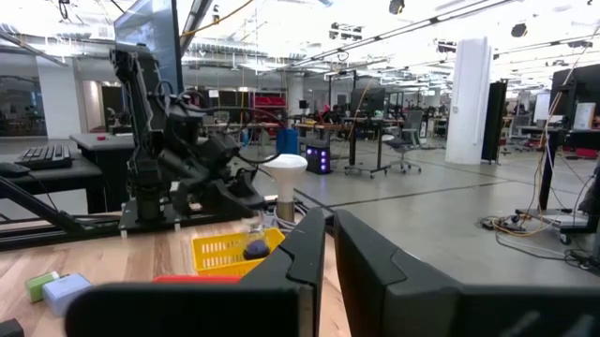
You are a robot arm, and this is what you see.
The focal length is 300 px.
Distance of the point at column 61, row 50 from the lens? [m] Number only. 4.57
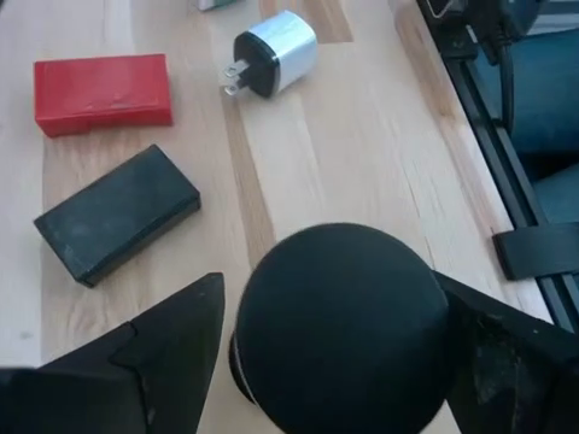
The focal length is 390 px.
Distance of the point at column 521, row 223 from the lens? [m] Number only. 0.21
